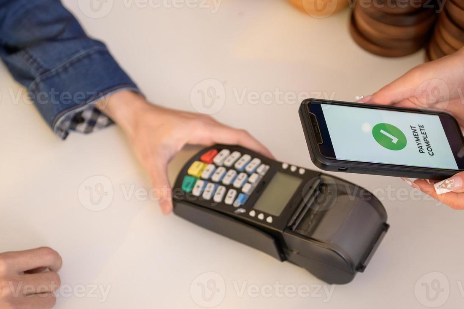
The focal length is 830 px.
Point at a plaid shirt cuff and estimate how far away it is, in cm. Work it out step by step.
Pixel: (84, 119)
Edges: (54, 132), (139, 92)
Size in pixels = sqrt((139 - 54)^2 + (132 - 92)^2) = 94 px
Actual size ≈ 9.3 cm
Depth = focal length * actual size / size in pixels = 830 * 9.3 / 94 = 82.1 cm
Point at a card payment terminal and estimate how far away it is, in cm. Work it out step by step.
Pixel: (282, 210)
Edges: (180, 174), (378, 243)
Size in pixels = sqrt((378 - 180)^2 + (243 - 174)^2) = 210 px
Actual size ≈ 18.2 cm
Depth = focal length * actual size / size in pixels = 830 * 18.2 / 210 = 71.9 cm
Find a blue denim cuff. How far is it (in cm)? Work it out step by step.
Pixel: (79, 91)
Edges: (41, 115), (117, 64)
Size in pixels = sqrt((117 - 41)^2 + (115 - 64)^2) = 92 px
Actual size ≈ 9.0 cm
Depth = focal length * actual size / size in pixels = 830 * 9.0 / 92 = 81.2 cm
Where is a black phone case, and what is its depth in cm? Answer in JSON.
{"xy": [370, 166], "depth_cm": 67.5}
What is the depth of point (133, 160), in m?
0.80
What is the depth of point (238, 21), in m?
0.89
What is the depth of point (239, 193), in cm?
73.5
